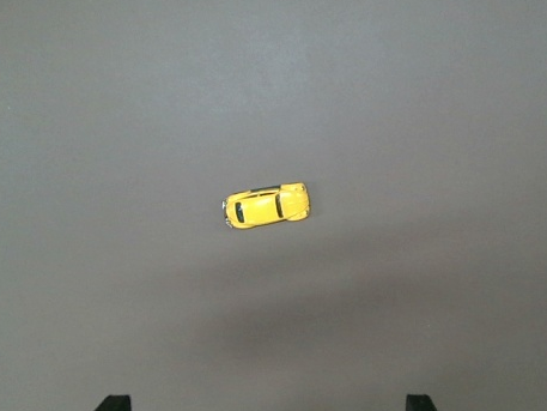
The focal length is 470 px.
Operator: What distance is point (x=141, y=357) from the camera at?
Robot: 0.644 metres, roughly.
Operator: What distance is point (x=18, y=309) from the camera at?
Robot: 0.640 metres, roughly.
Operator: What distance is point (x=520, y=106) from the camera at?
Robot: 0.576 metres, roughly.
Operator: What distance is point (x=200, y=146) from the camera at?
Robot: 0.600 metres, roughly.
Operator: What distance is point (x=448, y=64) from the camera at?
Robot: 0.573 metres, roughly.
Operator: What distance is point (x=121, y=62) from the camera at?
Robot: 0.588 metres, roughly.
